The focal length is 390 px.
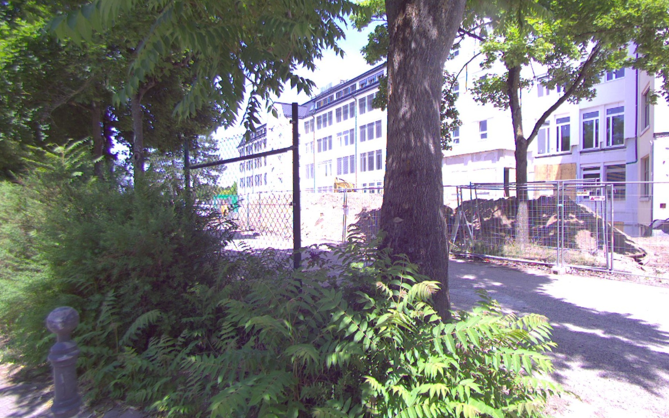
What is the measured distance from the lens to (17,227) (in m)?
4.75

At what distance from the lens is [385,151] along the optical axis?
9.56 ft

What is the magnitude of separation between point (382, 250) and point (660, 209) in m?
26.4

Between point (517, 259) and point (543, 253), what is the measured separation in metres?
0.62

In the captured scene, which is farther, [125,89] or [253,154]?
[253,154]

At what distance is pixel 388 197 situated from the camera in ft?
9.40

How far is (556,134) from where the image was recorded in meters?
32.0

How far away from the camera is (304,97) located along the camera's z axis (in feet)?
6.76

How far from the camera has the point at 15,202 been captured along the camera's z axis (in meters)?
4.57

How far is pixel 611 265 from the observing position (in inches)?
345

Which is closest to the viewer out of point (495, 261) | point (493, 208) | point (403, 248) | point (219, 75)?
point (219, 75)

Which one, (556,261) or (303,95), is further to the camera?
(556,261)

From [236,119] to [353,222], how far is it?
113cm

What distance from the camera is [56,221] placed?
3.82 metres

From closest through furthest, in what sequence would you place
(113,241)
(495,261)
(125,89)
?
1. (125,89)
2. (113,241)
3. (495,261)

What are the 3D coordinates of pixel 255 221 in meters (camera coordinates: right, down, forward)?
(-4.53, 0.67, 22.31)

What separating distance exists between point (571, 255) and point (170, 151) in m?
16.1

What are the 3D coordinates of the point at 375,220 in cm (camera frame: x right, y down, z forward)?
(31, 8, 292)

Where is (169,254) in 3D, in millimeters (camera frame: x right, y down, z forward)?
(-1558, 414, 3698)

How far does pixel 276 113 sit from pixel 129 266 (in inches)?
83.4

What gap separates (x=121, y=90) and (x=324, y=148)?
63.8 meters

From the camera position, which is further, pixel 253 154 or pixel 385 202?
pixel 253 154

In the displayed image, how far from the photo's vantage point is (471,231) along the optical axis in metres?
13.9
